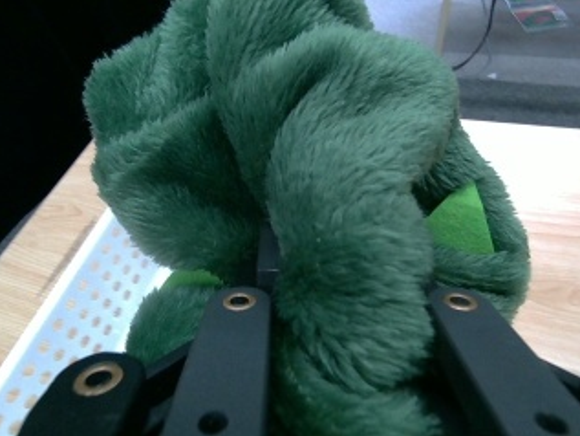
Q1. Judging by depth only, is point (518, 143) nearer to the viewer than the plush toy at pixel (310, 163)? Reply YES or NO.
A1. NO

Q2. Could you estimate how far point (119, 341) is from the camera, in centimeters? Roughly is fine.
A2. Its depth is about 31 centimeters.

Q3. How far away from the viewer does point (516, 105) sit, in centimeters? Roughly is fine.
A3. Estimated at 126 centimeters.

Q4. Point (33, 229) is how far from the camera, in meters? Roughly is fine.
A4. 0.41 meters from the camera.

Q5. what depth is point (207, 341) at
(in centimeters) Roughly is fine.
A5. It's 6 centimeters away.

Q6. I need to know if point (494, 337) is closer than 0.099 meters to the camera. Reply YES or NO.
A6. YES

